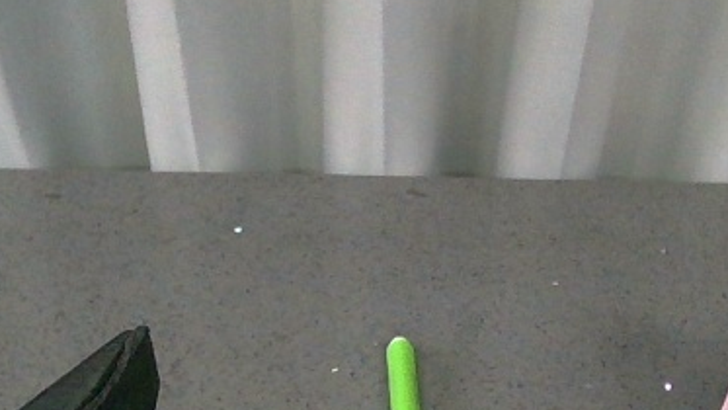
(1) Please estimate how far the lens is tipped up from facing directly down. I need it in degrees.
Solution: 58
